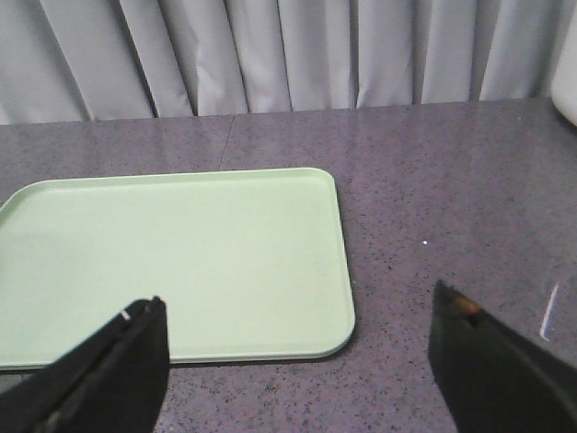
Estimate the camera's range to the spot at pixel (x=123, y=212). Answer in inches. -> 20 in
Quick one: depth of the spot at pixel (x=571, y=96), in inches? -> 23 in
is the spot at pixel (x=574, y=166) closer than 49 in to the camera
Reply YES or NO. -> YES
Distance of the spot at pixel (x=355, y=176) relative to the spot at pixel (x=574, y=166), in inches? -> 10 in
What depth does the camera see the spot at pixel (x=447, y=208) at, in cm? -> 48 cm
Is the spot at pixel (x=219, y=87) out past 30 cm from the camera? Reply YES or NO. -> YES
